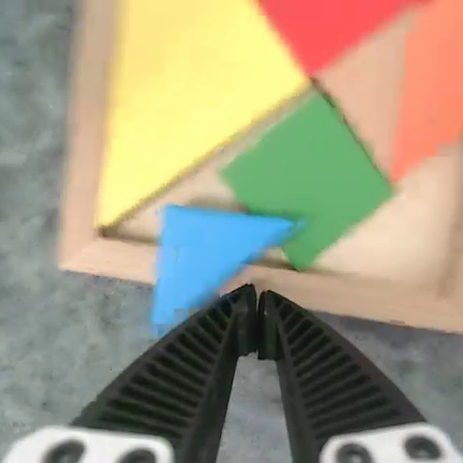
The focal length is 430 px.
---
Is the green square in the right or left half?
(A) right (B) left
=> (A)
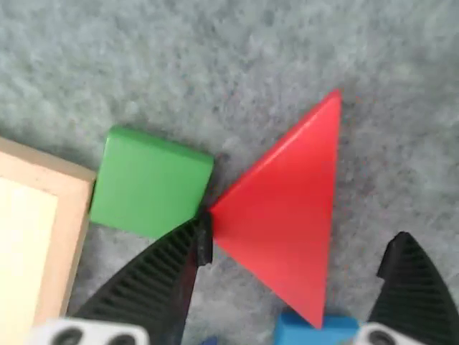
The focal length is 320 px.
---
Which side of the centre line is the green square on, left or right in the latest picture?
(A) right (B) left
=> (B)
